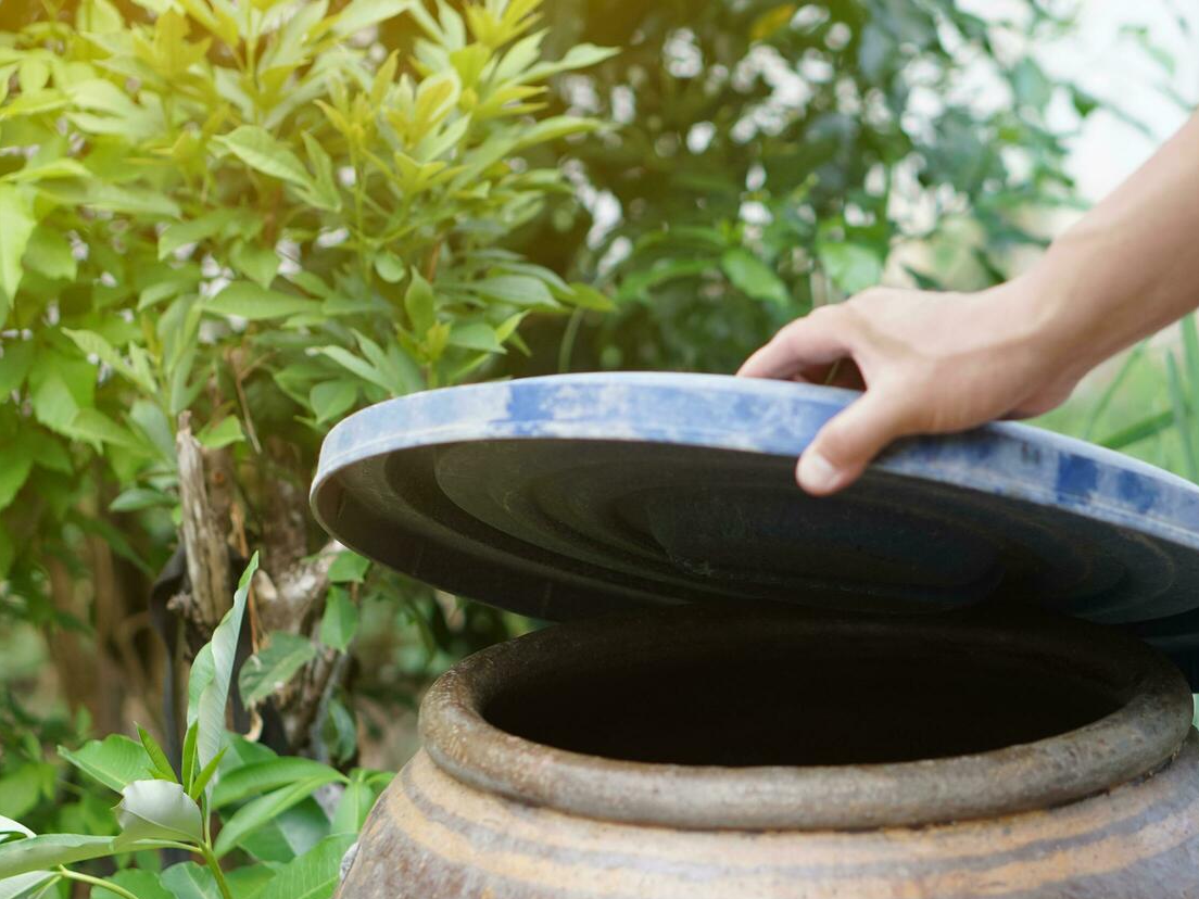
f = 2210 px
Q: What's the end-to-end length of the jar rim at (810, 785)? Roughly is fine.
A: around 360 mm
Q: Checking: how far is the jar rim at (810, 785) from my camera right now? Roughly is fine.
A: around 982 mm
